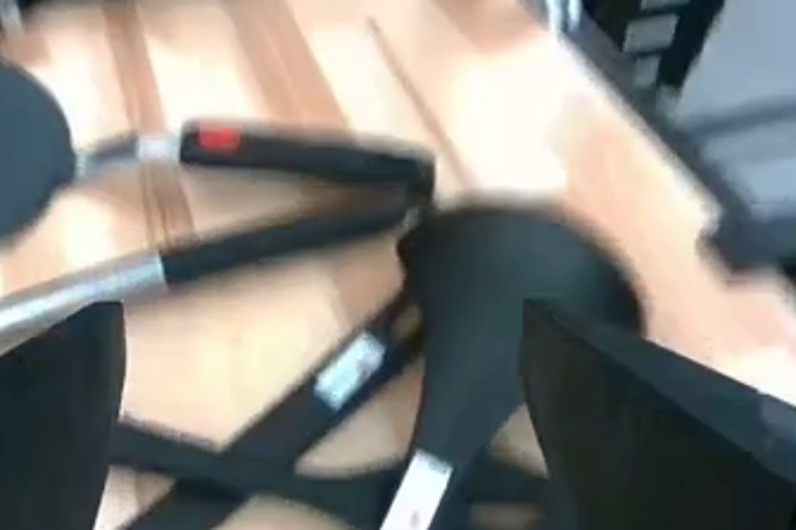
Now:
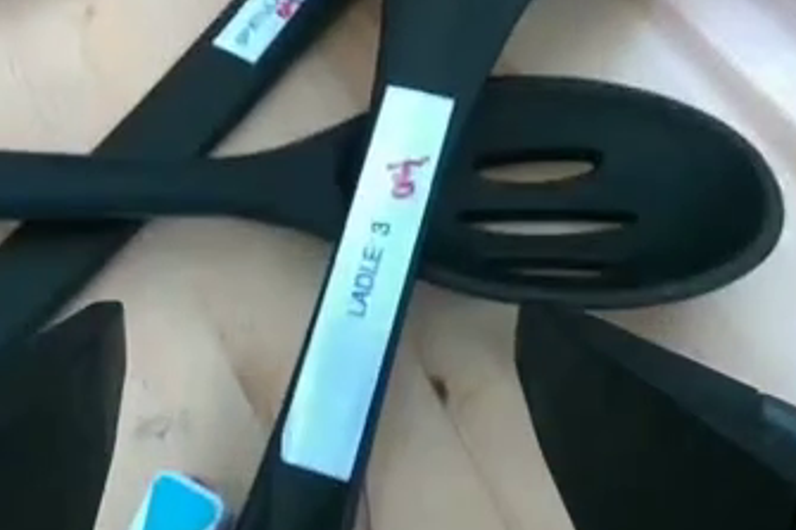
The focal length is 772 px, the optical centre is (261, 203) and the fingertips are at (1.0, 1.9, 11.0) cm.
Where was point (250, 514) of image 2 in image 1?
out of view
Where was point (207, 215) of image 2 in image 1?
[294, 499]
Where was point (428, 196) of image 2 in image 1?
[427, 529]
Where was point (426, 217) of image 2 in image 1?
out of view
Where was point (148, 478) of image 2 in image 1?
out of view
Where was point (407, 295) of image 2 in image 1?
out of view
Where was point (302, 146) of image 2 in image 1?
[360, 479]
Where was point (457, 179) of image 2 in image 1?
[453, 510]
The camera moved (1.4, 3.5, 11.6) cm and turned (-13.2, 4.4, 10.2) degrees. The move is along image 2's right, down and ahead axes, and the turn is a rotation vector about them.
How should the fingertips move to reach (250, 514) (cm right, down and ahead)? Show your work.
Same point in image 1: out of view, so can't triangulate
Depth ≈ 11.9 cm
Right of the camera = (x - centre x) · depth / focal length = (250 - 261) · 11.9 / 772 = -0.2 cm
Down from the camera = (y - centre y) · depth / focal length = (514 - 203) · 11.9 / 772 = 4.8 cm
Offset = (right, down, depth) - fingertips = (-0.2, 4.8, 11.9) - (1.0, 1.9, 11.0) = (-1.2, 2.9, 0.9) cm
Between the fingers? no
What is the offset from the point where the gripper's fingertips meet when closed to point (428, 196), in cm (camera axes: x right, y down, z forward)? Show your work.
Same point in image 1: (427, 529)
Lens distortion: small
Without the rotation = (427, 529) rotated by (13.2, -4.4, -10.2) degrees = (393, 306)
Disparity in y = 306 - 196 = 110 px
Pixels from centre = 306 - 203 = 103 px
Depth = (focal length · move down - pixels from centre · move ahead) / disparity = (772 · 3.5 - 103 · 11.6) / 110 = (2702 - 1194.8) / 110 = 1507.2 / 110 = 13.7 cm
Right of the camera = (x - centre x) · depth / focal length = (428 - 261) · 13.7 / 772 = 3.0 cm
Down from the camera = (y - centre y) · depth / focal length = (196 - 203) · 13.7 / 772 = -0.1 cm
Offset = (right, down, depth) - fingertips = (3.0, -0.1, 13.7) - (1.0, 1.9, 11.0) = (2.0, -2.0, 2.7) cm
Between the fingers? no
